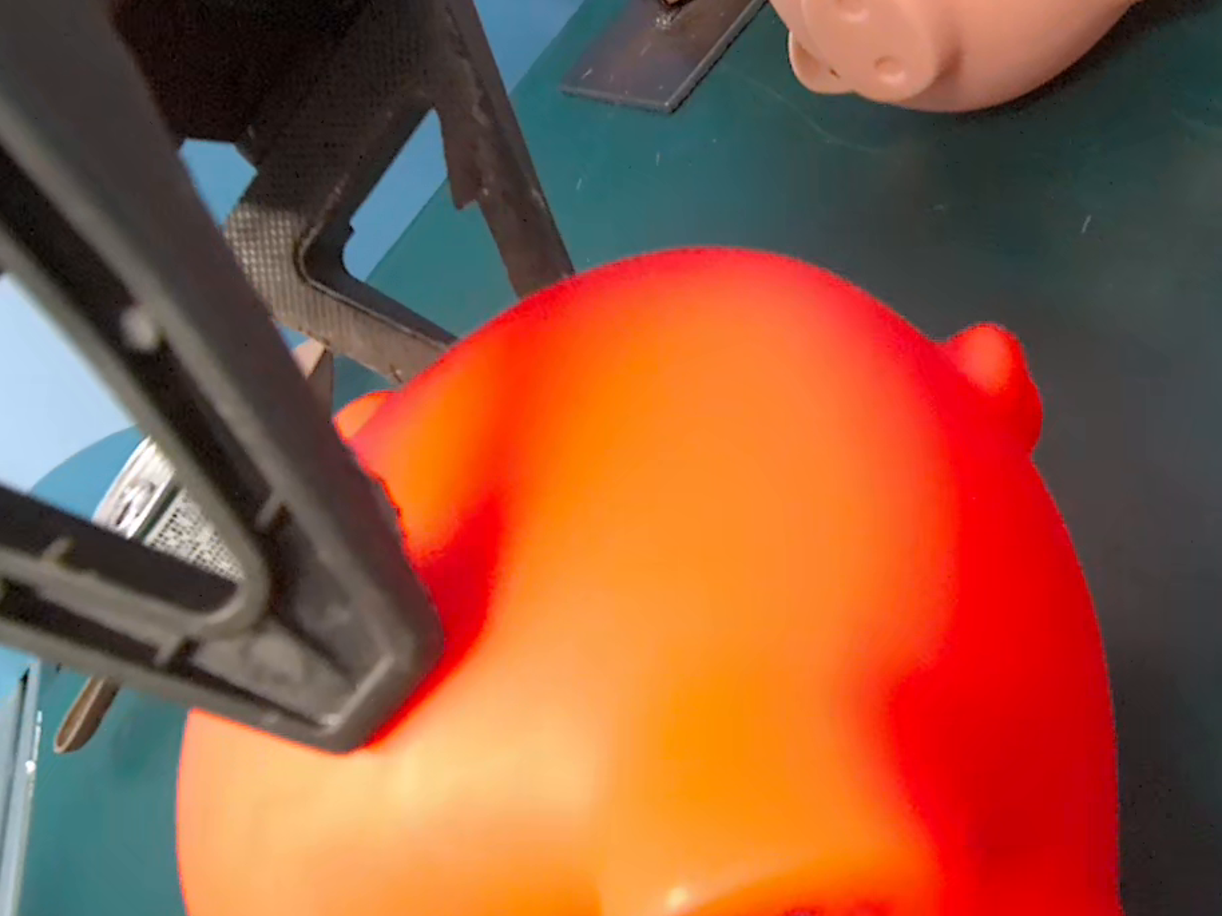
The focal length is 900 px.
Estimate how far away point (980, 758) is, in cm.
8.0
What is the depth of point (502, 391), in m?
0.10
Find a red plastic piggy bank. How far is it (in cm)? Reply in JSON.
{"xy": [749, 741], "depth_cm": 7.3}
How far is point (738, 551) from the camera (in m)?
0.08
